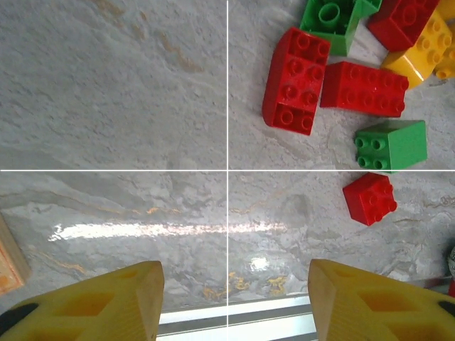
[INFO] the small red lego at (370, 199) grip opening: 3.8 cm
